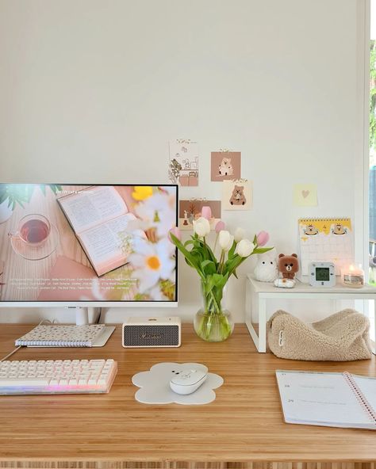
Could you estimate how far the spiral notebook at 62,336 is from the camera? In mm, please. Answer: roughly 1367 millimeters
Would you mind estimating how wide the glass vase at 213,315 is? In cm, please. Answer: roughly 9.8 centimeters
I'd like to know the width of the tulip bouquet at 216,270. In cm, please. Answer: roughly 22.8 centimeters
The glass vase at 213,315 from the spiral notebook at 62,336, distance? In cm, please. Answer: roughly 41.6 centimeters
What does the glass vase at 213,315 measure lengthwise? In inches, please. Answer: roughly 6.6 inches
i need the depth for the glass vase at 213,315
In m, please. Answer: roughly 1.382 meters
